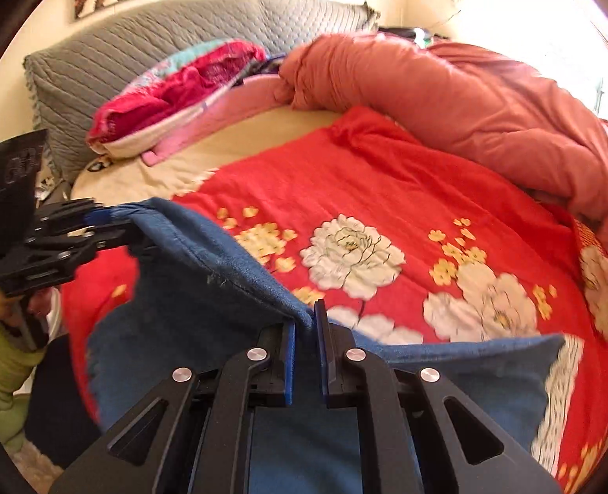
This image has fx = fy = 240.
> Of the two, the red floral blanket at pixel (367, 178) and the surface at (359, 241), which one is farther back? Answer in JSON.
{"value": "red floral blanket at pixel (367, 178)"}
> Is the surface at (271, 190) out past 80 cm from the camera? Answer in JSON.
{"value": false}
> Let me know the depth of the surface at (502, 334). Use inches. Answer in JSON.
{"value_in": 7.5}
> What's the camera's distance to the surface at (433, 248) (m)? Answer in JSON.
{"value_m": 0.282}
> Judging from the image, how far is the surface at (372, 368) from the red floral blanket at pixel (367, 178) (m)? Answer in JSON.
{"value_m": 0.362}
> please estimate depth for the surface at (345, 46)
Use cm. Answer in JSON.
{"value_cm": 46.2}
